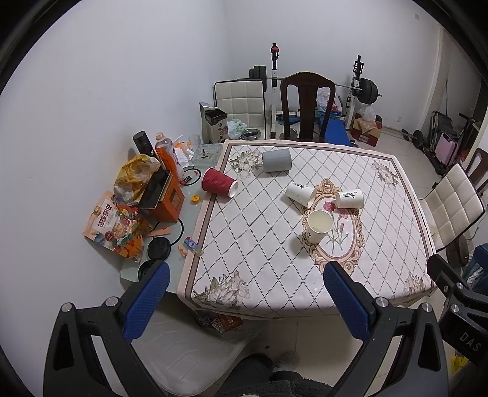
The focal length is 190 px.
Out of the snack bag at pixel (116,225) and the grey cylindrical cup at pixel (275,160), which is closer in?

Of the snack bag at pixel (116,225) and the grey cylindrical cup at pixel (275,160), the camera is closer to the snack bag.

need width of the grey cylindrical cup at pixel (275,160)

The breadth of the grey cylindrical cup at pixel (275,160) is about 4.3 inches.

